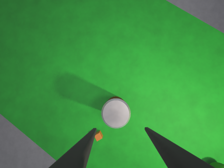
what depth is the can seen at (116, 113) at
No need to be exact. 20 centimeters
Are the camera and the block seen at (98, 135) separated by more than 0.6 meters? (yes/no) no
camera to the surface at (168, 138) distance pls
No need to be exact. 31 centimeters
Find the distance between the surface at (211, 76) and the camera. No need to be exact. 32 centimeters
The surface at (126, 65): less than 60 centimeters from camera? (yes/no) yes
